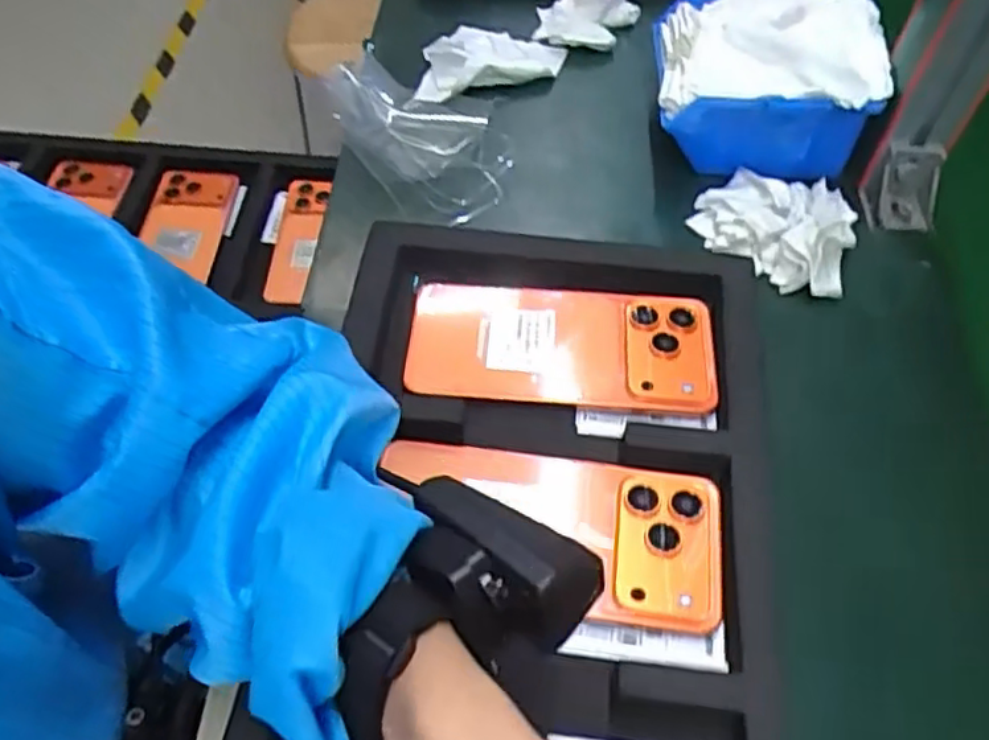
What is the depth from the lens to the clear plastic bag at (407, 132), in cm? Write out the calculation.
Opposite edges: (326, 89), (512, 165)
Actual span across the line of sight ≈ 14.2 cm
Span in pixels = √((512 − 326)² + (165 − 89)²) = 201 px
Focal length ≈ 800 px
Distance = focal length × actual span ÷ span in pixels = 800 × 14.2 ÷ 201 = 56.5 cm
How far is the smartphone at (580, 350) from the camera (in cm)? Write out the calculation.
Opposite edges: (408, 338), (714, 358)
Actual span across the line of sight ≈ 16.9 cm
Span in pixels = √((714 − 408)² + (358 − 338)²) = 307 px
Distance = focal length × actual span ÷ span in pixels = 800 × 16.9 ÷ 307 = 44.0 cm
